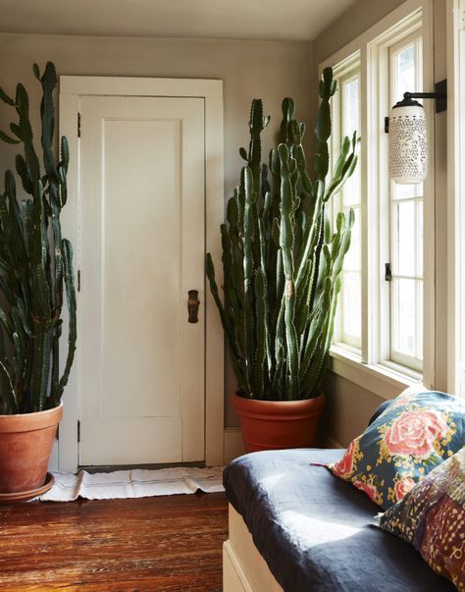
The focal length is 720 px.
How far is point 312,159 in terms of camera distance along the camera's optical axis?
4430mm

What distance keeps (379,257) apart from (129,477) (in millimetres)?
1929

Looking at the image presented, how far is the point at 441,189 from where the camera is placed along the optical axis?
108 inches

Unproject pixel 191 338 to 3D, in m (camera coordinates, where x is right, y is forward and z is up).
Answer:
(-0.25, 4.38, -0.26)

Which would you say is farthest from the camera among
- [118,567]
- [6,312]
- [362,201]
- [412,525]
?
[6,312]

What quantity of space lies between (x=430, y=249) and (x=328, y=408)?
167 cm

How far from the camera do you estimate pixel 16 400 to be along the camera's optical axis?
3.82 metres

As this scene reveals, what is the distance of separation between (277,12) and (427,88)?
1.37m

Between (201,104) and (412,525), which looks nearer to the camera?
(412,525)

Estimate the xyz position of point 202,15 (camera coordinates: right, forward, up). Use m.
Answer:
(-0.16, 3.87, 1.52)

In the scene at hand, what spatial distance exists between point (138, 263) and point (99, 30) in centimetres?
136

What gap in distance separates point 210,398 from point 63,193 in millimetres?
1501

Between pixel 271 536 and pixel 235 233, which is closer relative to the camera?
pixel 271 536

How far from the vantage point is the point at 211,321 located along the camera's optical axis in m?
4.39

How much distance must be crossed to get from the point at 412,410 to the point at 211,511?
176cm

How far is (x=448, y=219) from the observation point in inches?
105

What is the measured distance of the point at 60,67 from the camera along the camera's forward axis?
4238mm

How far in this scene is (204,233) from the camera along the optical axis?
14.3ft

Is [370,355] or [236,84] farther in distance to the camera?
[236,84]

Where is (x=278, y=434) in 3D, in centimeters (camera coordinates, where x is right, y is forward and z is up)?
(25, 386, -75)

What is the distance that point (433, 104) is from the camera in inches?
109

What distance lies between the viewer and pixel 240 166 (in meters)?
4.41

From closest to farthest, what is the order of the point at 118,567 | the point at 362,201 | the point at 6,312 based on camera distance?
the point at 118,567
the point at 362,201
the point at 6,312
